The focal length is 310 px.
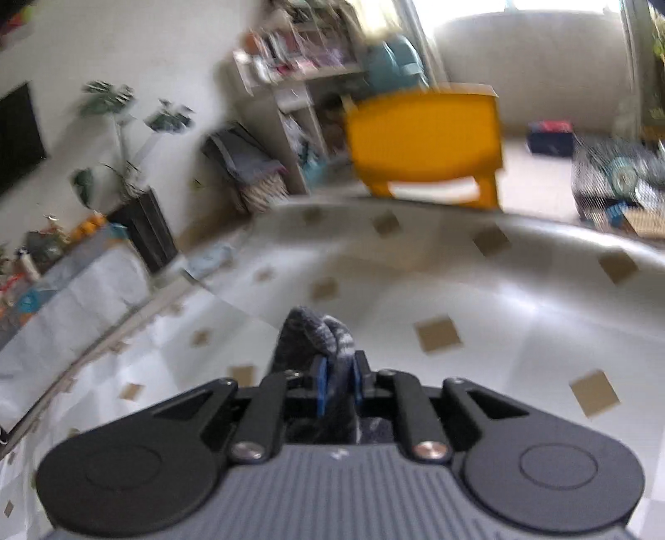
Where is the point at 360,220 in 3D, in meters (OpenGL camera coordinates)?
(0.039, 0.120, -0.549)

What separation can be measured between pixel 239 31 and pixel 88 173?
4.527 feet

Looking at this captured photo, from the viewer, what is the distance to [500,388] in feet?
0.796

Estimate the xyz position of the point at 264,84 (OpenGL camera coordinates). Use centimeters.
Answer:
(-44.0, 118.0, -148.8)

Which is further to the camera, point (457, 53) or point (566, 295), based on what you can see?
point (457, 53)

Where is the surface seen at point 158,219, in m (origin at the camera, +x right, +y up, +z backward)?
(-0.880, 0.328, -1.301)

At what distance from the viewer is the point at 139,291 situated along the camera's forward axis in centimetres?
126.1

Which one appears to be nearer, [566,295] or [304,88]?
[566,295]

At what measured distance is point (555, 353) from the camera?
0.242 meters

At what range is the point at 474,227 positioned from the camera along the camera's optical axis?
406mm

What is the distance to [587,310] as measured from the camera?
0.836 feet

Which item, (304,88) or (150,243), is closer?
(150,243)

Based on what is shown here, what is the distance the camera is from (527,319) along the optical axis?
28.5 cm

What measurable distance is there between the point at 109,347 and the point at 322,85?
215.4 cm

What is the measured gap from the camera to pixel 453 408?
76mm

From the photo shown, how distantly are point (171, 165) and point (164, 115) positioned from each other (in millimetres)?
387

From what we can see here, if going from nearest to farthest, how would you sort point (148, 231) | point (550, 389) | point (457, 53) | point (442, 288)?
point (550, 389), point (442, 288), point (148, 231), point (457, 53)

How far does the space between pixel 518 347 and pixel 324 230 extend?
16.73 inches

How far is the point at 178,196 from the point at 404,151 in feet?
4.994

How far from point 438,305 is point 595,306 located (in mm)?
191

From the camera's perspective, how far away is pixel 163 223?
1.326 metres

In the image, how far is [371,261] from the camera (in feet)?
1.511

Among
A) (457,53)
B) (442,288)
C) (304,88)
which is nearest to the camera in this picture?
(442,288)
